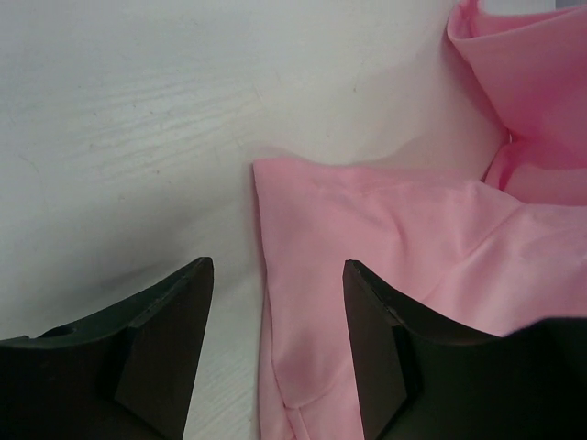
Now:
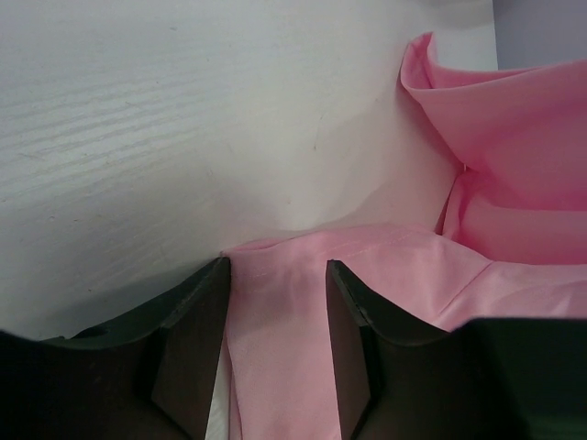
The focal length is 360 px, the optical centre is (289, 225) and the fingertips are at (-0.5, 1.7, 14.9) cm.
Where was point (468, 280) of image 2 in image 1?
[499, 221]
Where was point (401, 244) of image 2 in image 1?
[434, 184]
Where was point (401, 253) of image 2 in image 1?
[433, 192]
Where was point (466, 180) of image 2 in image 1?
[511, 149]
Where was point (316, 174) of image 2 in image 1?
[355, 114]
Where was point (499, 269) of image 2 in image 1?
[531, 212]
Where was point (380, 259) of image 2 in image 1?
[411, 195]
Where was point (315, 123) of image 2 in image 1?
[356, 67]
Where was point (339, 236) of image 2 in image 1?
[375, 172]
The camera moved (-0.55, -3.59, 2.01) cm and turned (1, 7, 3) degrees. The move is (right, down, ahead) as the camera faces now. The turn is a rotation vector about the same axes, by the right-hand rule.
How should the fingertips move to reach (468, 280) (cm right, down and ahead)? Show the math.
In image 1: (499, 221)
Lens distortion: small
With the camera's turn undone = (499, 221) rotated by (-1, -7, -3) degrees = (443, 218)
Parallax in y = 218 - 280 = -62 px
Pixels from centre = 218 - 225 = -7 px
Depth = (focal length * move down - pixels from centre * move ahead) / parallax = (360 * (-3.59) - (-7) * 2.01) / (-62) = (-1292.4 - (-14.07)) / (-62) = -1278.33 / (-62) = 20.6 cm
Right of the camera = (x - centre x) * depth / focal length = (468 - 289) * 20.6 / 360 = 10.2 cm
Down from the camera = (y - centre y) * depth / focal length = (280 - 225) * 20.6 / 360 = 3.1 cm
Offset = (right, down, depth) - fingertips = (10.2, 3.1, 20.6) - (-0.5, 1.7, 14.9) = (10.7, 1.4, 5.7) cm
Between the fingers? no
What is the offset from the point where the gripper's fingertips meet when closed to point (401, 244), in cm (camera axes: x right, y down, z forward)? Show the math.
In image 1: (434, 184)
Lens distortion: small
With the camera's turn undone = (434, 184) rotated by (-1, -7, -3) degrees = (383, 186)
Parallax in y = 186 - 244 = -58 px
Pixels from centre = 186 - 225 = -39 px
Depth = (focal length * move down - pixels from centre * move ahead) / parallax = (360 * (-3.59) - (-39) * 2.01) / (-58) = (-1292.4 - (-78.39)) / (-58) = -1214.01 / (-58) = 20.9 cm
Right of the camera = (x - centre x) * depth / focal length = (401 - 289) * 20.9 / 360 = 6.5 cm
Down from the camera = (y - centre y) * depth / focal length = (244 - 225) * 20.9 / 360 = 1.1 cm
Offset = (right, down, depth) - fingertips = (6.5, 1.1, 20.9) - (-0.5, 1.7, 14.9) = (7.0, -0.6, 6.0) cm
Between the fingers? no
